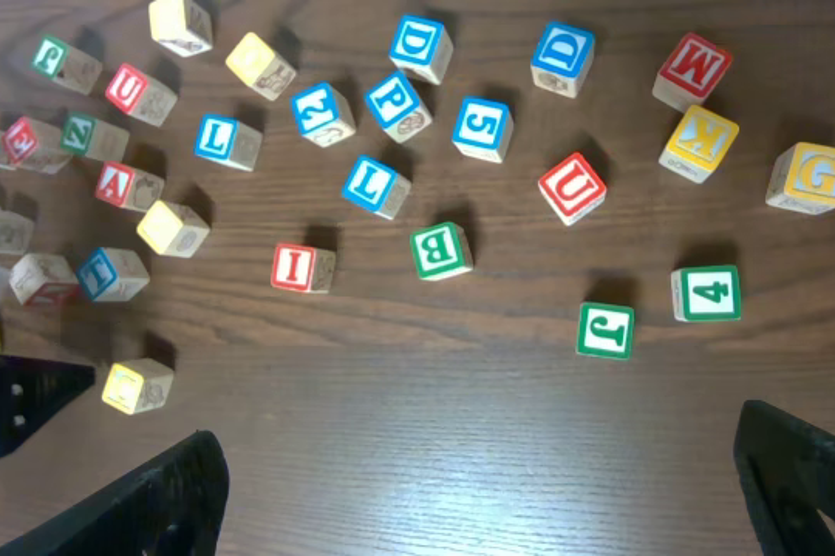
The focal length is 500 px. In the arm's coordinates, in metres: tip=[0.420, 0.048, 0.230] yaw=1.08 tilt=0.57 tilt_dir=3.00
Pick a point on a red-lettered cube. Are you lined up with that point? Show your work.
Red-lettered cube: at (572, 187)
Where the gripper would land: (544, 367)
Offset right in the picture ~ 0.020 m
Offset up in the picture ~ 0.108 m
Picture right, in the arm's axes = (cos(yaw), sin(yaw)) = (cos(1.08), sin(1.08)) = (0.471, 0.882)
Picture up, in the arm's axes = (-sin(yaw), cos(yaw)) = (-0.882, 0.471)
Move = offset right * picture right + offset up * picture up = 0.020 * (0.471, 0.882) + 0.108 * (-0.882, 0.471) = (-0.086, 0.069) m
Goal = tip + move = (0.420, 0.048) + (-0.086, 0.069) = (0.334, 0.117) m
Distance to move = sqrt((-0.086)**2 + 0.069**2) = 0.110 m
Lined up (within 0.02 m)? 0.110 >= 0.02, so no
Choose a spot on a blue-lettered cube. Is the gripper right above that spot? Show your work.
Blue-lettered cube: at (566, 47)
Where the gripper would land: (544, 367)
Offset right in the picture ~ 0.018 m
Offset up in the picture ~ 0.195 m
Picture right, in the arm's axes = (cos(yaw), sin(yaw)) = (cos(1.08), sin(1.08)) = (0.471, 0.882)
Picture up, in the arm's axes = (-sin(yaw), cos(yaw)) = (-0.882, 0.471)
Move = offset right * picture right + offset up * picture up = 0.018 * (0.471, 0.882) + 0.195 * (-0.882, 0.471) = (-0.164, 0.108) m
Goal = tip + move = (0.420, 0.048) + (-0.164, 0.108) = (0.256, 0.156) m
Distance to move = sqrt((-0.164)**2 + 0.108**2) = 0.196 m
Lined up (within 0.02 m)? 0.196 >= 0.02, so no
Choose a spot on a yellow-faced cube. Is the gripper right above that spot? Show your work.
Yellow-faced cube: at (701, 141)
Where the gripper would land: (544, 367)
Offset right in the picture ~ 0.092 m
Offset up in the picture ~ 0.131 m
Picture right, in the arm's axes = (cos(yaw), sin(yaw)) = (cos(1.08), sin(1.08)) = (0.471, 0.882)
Picture up, in the arm's axes = (-sin(yaw), cos(yaw)) = (-0.882, 0.471)
Move = offset right * picture right + offset up * picture up = 0.092 * (0.471, 0.882) + 0.131 * (-0.882, 0.471) = (-0.072, 0.143) m
Goal = tip + move = (0.420, 0.048) + (-0.072, 0.143) = (0.348, 0.191) m
Distance to move = sqrt((-0.072)**2 + 0.143**2) = 0.160 m
Lined up (within 0.02 m)? 0.160 >= 0.02, so no
